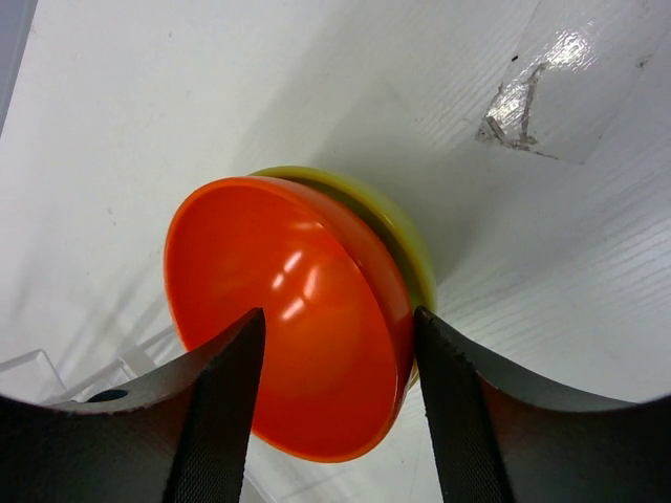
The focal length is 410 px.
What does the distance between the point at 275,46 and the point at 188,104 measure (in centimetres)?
6.7

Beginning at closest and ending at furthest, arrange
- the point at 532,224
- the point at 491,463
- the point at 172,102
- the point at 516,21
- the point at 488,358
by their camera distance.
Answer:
the point at 491,463
the point at 488,358
the point at 516,21
the point at 532,224
the point at 172,102

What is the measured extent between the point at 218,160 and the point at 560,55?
17.8 centimetres

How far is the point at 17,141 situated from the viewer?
1.041 ft

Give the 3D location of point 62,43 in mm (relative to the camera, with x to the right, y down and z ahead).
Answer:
(-182, -138, 263)

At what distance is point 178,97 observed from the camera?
23.6cm

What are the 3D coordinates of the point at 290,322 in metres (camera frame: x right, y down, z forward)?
(-0.025, 0.030, 0.192)

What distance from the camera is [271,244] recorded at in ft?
0.603

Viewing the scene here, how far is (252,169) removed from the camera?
0.231 m

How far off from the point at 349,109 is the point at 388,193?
4.4 centimetres

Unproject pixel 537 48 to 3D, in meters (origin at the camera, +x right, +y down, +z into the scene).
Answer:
(0.074, -0.080, 0.156)

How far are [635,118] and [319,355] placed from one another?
15.6 centimetres

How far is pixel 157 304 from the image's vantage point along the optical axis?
0.306 meters

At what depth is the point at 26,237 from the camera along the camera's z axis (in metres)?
0.356

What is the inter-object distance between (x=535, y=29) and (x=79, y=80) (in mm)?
272

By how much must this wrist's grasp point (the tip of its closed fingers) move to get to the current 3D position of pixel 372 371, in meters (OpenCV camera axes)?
(0.013, 0.027, 0.015)

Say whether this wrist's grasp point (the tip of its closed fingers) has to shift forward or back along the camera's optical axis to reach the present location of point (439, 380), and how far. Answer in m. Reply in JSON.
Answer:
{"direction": "back", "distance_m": 0.039}

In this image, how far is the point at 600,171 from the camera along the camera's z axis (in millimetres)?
160

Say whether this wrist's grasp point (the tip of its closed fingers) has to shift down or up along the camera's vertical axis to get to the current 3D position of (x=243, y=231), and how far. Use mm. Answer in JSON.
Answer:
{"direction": "up", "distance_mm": 29}

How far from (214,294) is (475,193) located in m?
0.126

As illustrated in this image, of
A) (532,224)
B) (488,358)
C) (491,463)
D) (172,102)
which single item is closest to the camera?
(491,463)

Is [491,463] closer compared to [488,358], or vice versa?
[491,463]

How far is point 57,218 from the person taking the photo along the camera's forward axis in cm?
32.7

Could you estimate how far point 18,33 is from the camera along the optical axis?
0.917 ft

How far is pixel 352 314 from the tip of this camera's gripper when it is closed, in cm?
3.4

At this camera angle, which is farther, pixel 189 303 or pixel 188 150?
pixel 188 150

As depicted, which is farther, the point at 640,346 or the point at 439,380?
the point at 640,346
